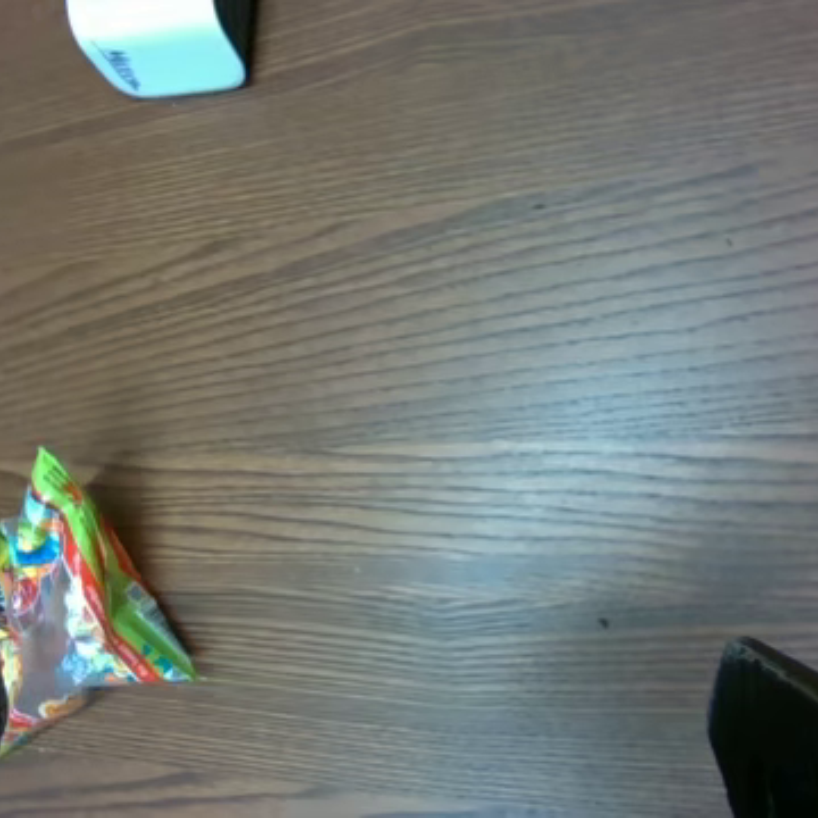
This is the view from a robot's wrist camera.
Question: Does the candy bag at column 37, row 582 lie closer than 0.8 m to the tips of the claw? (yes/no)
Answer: Yes.

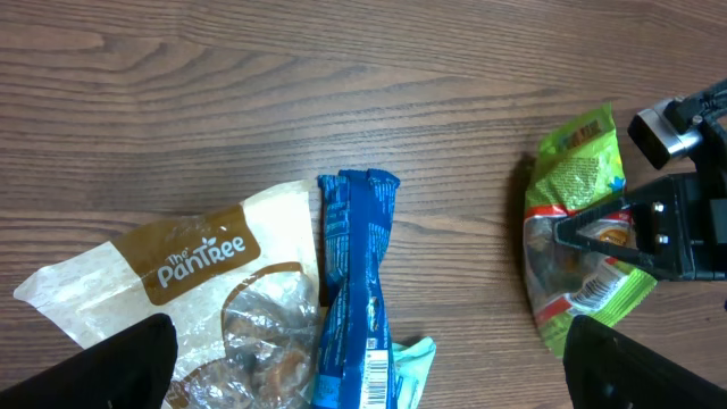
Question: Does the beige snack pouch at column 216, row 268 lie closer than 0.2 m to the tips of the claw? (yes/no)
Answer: Yes.

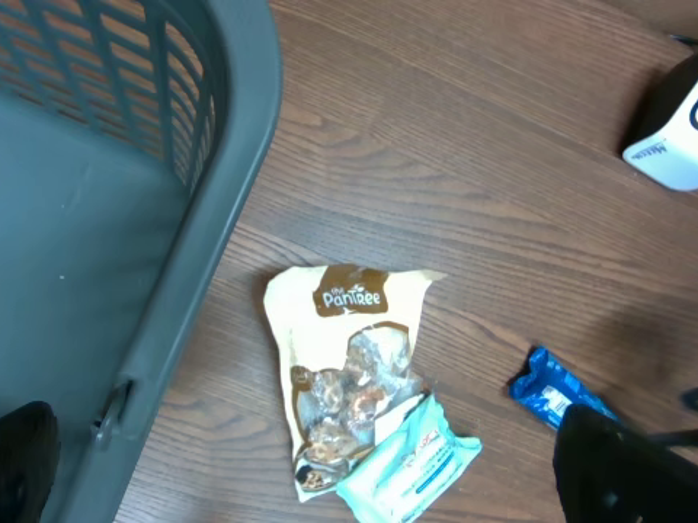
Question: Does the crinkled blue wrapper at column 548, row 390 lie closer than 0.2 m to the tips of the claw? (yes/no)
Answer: No.

